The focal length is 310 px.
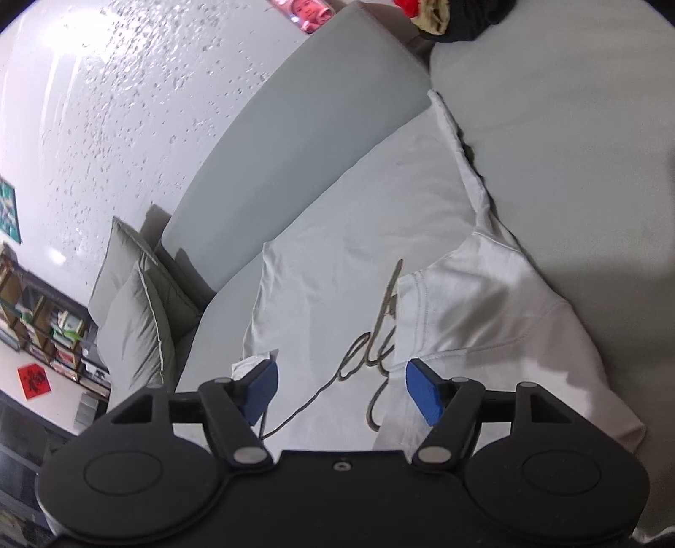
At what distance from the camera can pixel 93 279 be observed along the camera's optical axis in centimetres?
117.0

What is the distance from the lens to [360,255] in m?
0.346

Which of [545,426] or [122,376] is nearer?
[545,426]

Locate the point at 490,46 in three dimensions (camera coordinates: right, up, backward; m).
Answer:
(0.151, 0.256, -0.227)

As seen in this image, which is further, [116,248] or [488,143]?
[116,248]

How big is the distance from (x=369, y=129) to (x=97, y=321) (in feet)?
4.634

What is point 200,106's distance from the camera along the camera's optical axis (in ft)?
1.925

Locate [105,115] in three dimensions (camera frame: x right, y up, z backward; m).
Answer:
(-0.656, 0.485, -0.571)

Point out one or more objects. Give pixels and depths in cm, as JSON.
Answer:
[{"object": "white T-shirt", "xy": [359, 253], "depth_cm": 35.3}]

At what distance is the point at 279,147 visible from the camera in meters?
0.532

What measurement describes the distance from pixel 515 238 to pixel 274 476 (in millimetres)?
199

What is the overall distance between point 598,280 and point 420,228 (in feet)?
0.635

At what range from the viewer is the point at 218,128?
637 millimetres

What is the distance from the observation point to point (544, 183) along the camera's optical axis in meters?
0.157

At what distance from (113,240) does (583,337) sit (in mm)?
1084

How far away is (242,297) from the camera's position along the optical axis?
0.597m

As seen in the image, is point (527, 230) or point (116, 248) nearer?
point (527, 230)

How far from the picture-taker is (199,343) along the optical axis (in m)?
0.690
